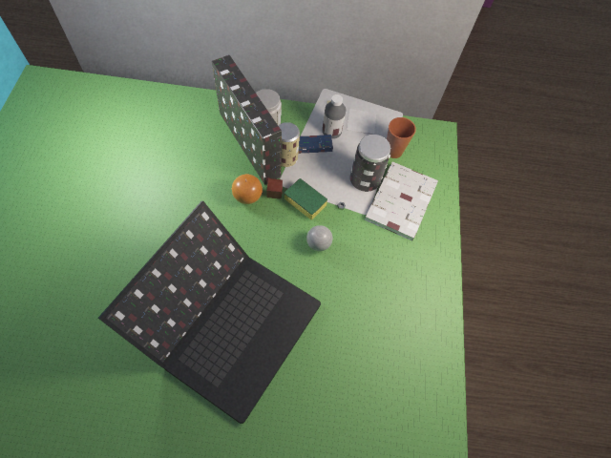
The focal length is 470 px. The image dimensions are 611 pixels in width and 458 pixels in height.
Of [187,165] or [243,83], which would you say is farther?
[187,165]

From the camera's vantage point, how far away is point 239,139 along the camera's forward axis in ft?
4.38

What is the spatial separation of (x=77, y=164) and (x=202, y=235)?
1.622ft

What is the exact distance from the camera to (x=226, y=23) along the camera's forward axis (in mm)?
1551

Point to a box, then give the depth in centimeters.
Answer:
[248,119], 115.5 centimeters

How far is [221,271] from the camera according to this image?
1.13 metres

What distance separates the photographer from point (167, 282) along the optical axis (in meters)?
1.02

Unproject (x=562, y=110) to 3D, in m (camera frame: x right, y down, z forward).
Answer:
(1.352, -0.624, 2.454)

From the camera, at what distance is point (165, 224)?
1.23 m

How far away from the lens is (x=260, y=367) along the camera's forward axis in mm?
1061

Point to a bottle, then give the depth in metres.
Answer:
[334, 116], 1.302 metres

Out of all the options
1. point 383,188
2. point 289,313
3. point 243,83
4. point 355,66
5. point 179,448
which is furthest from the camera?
point 355,66

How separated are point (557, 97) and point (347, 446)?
2.27 meters

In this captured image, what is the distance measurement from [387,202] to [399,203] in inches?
1.34

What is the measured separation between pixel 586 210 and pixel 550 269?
1.285 ft

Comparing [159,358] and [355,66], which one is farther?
[355,66]

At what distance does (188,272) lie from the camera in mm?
1061

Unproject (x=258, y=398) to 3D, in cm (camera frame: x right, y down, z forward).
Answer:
(-10.4, 37.4, 103.0)

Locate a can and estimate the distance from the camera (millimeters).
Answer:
(289, 143), 1233 millimeters

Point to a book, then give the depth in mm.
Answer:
[401,200], 1280 mm

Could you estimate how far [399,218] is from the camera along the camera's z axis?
1.25 m
